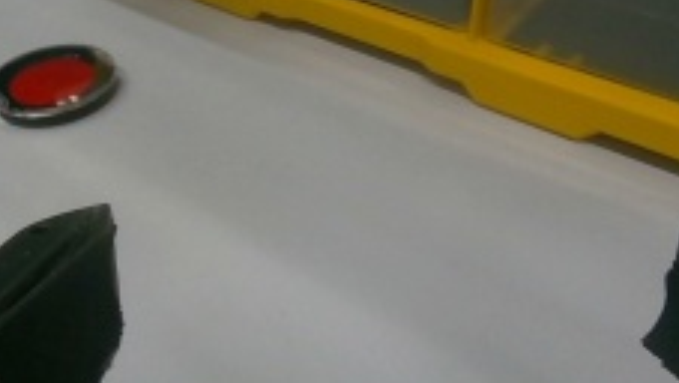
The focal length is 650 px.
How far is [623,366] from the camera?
199mm

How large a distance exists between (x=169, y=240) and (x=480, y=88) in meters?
0.15

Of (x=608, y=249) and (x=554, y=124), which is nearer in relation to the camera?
(x=608, y=249)

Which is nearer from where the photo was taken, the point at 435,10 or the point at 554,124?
the point at 554,124

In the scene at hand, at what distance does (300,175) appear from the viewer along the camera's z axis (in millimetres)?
269

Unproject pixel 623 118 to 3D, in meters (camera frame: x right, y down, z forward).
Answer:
(0.113, -0.029, 0.261)

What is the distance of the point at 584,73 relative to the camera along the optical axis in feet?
0.90

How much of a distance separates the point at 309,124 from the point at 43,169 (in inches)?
4.60

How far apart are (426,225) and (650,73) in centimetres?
10.9

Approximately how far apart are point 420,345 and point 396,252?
40 millimetres

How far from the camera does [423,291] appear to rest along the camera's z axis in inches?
8.78

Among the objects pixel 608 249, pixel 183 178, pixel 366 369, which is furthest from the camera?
pixel 183 178

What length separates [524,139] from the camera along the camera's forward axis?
0.929 ft

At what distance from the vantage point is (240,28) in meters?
0.36

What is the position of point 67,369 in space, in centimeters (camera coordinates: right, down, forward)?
(-3.3, 2.1, 7.7)

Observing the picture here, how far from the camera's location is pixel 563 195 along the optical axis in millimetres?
256

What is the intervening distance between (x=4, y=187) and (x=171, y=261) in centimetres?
9.0

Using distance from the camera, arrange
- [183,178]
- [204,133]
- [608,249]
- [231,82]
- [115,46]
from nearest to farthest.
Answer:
[608,249] < [183,178] < [204,133] < [231,82] < [115,46]

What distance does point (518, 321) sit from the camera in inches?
8.37

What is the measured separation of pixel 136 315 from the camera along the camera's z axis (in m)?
0.22

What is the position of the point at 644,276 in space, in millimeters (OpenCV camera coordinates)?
(105, 29, 225)

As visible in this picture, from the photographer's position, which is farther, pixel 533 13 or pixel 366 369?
pixel 533 13

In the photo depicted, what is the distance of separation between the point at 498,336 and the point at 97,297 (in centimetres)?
15.3
